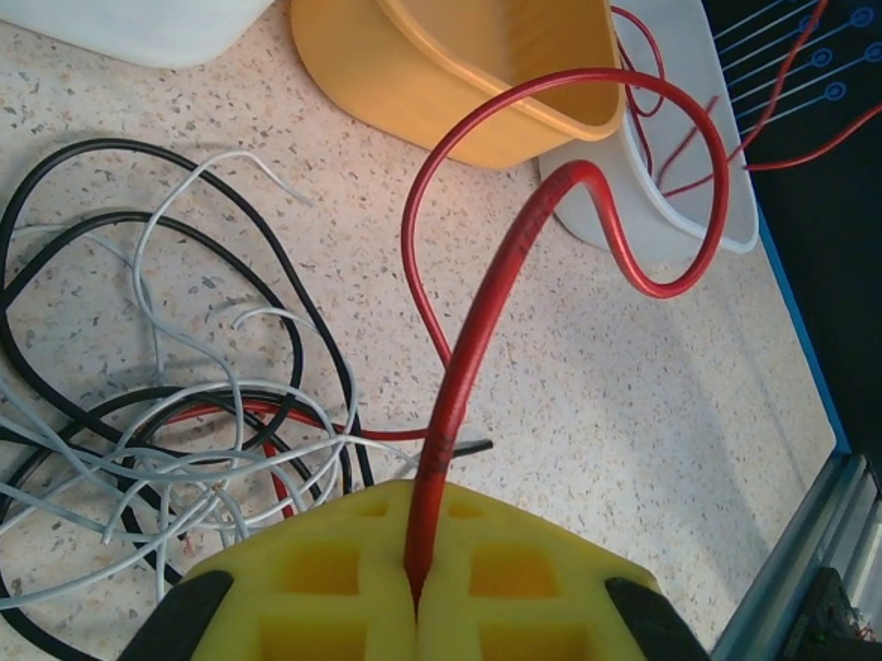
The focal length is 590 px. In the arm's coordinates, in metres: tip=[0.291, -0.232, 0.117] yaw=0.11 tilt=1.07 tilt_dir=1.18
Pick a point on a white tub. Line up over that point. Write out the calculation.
White tub: at (160, 3)
Where the gripper would land: (191, 525)
Error right in the image: about -0.045 m
Error up in the image: about 0.132 m
Image right, in the arm's axes = (cos(yaw), sin(yaw)) = (cos(0.11), sin(0.11)) = (0.994, 0.110)
Image up, in the arm's axes = (-sin(yaw), cos(yaw)) = (-0.110, 0.994)
Move = error right * image right + error up * image up = -0.045 * (0.994, 0.110) + 0.132 * (-0.110, 0.994) = (-0.059, 0.126) m
New position = tip + move = (0.291, -0.232) + (-0.059, 0.126) = (0.232, -0.106) m
Length of the move = sqrt((-0.059)^2 + 0.126^2) = 0.139 m
Lined up before moving (within 0.02 m)? 0.139 >= 0.02, so no
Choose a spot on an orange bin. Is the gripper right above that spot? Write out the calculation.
Orange bin: at (416, 29)
Where the gripper would land: (191, 525)
Error right in the image: about 0.029 m
Error up in the image: about 0.156 m
Image right, in the arm's axes = (cos(yaw), sin(yaw)) = (cos(0.11), sin(0.11)) = (0.994, 0.110)
Image up, in the arm's axes = (-sin(yaw), cos(yaw)) = (-0.110, 0.994)
Move = error right * image right + error up * image up = 0.029 * (0.994, 0.110) + 0.156 * (-0.110, 0.994) = (0.012, 0.158) m
New position = tip + move = (0.291, -0.232) + (0.012, 0.158) = (0.303, -0.074) m
Length of the move = sqrt(0.012^2 + 0.158^2) = 0.158 m
Lined up (within 0.02 m)? 0.158 >= 0.02, so no
